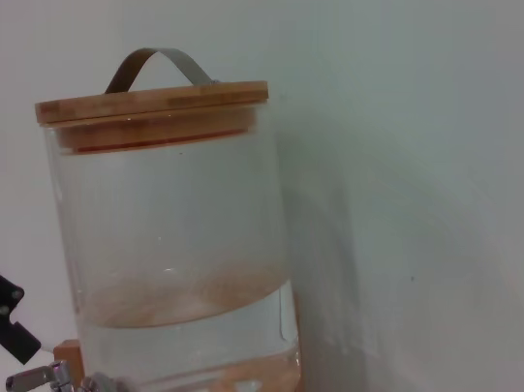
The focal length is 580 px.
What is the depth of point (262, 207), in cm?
40.3
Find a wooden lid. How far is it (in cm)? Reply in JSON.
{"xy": [150, 105], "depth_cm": 33.9}
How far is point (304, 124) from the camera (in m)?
0.48
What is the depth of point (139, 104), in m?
0.34
